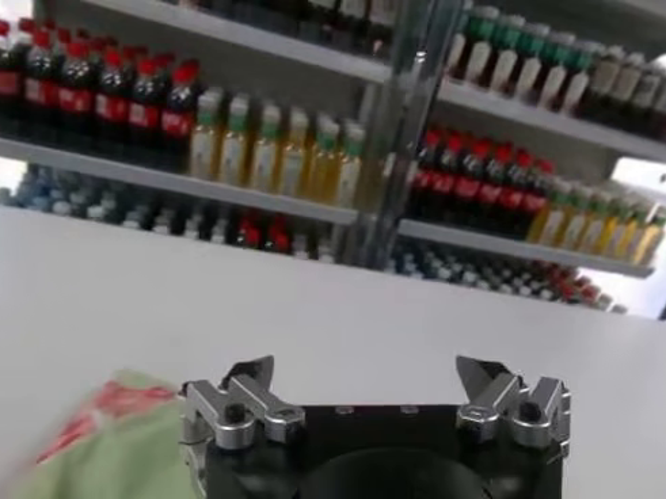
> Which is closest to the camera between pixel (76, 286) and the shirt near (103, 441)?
shirt near (103, 441)
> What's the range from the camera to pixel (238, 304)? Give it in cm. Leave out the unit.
48
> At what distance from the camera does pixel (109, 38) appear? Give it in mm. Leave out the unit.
1168
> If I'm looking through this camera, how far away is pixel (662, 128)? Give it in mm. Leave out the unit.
1279
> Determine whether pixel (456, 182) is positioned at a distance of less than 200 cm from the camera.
yes
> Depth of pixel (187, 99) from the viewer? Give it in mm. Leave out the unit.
1029
